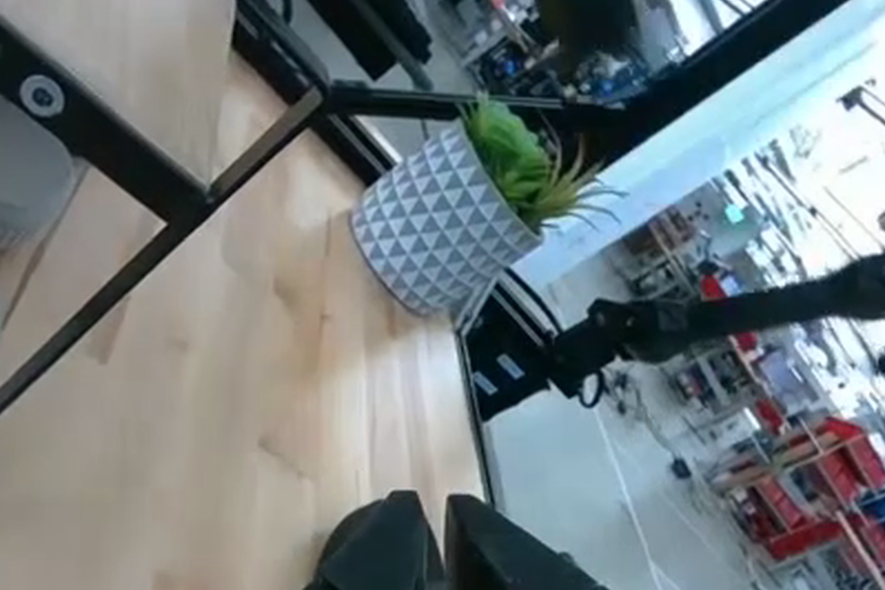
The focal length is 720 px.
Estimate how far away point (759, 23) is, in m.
0.54
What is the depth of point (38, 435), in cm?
24.9
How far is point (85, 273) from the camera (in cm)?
30.4
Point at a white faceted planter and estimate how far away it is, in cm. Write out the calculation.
Pixel: (440, 234)
Edge pixels: (393, 169), (488, 286)
Apparent size = √((488 − 393)² + (286 − 169)²) = 151 px
Actual size ≈ 12.3 cm
Depth = focal length × actual size ÷ apparent size = 720 × 12.3 ÷ 151 = 58.6 cm
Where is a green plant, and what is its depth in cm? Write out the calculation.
Pixel: (548, 191)
Edge pixels: (487, 98), (572, 214)
Apparent size = √((572 − 487)² + (214 − 98)²) = 144 px
Actual size ≈ 11.5 cm
Depth = focal length × actual size ÷ apparent size = 720 × 11.5 ÷ 144 = 57.5 cm
